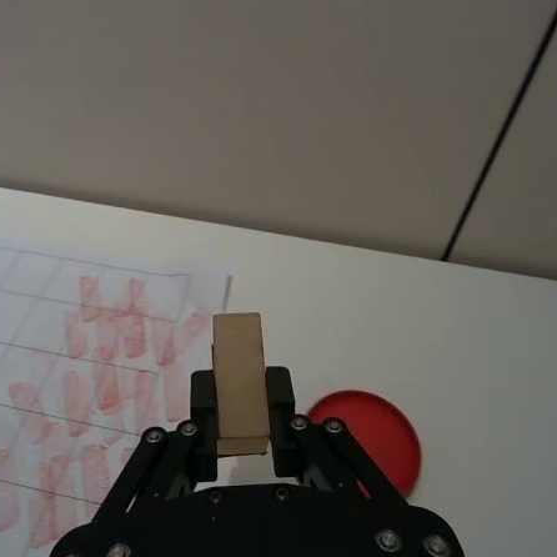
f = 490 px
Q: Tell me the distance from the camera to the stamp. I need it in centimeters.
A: 16.3 cm from the camera.
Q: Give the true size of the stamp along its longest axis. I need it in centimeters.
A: Estimated 4.7 cm.
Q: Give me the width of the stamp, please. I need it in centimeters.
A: Best guess: 1.7 cm.
